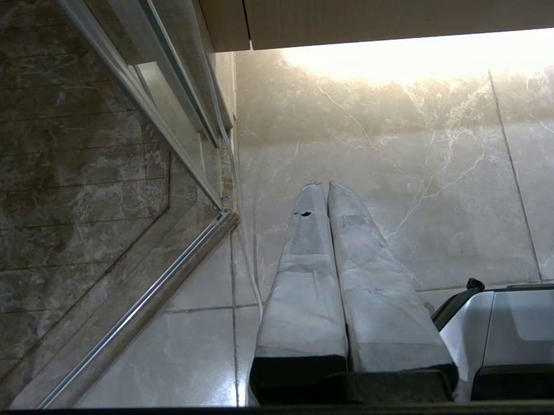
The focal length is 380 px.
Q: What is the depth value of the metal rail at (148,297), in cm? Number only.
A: 66.6
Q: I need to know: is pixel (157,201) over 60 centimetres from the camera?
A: yes
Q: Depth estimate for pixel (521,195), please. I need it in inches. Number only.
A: 29.1
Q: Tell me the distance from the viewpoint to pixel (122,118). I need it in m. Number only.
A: 0.796
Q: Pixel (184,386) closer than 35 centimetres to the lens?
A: no
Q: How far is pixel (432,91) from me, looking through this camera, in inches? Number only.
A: 32.1
